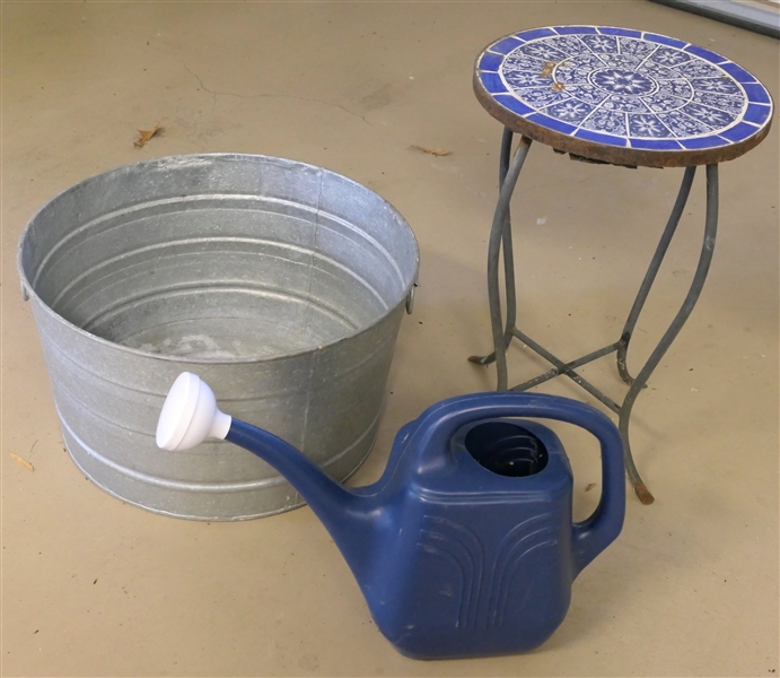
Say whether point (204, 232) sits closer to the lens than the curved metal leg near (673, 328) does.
No
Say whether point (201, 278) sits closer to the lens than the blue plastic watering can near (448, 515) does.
No
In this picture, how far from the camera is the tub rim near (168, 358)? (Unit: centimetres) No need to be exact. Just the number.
156
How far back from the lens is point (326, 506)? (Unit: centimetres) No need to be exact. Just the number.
156
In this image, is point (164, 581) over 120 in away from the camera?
No
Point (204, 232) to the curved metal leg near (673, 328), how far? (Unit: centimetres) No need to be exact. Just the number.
72
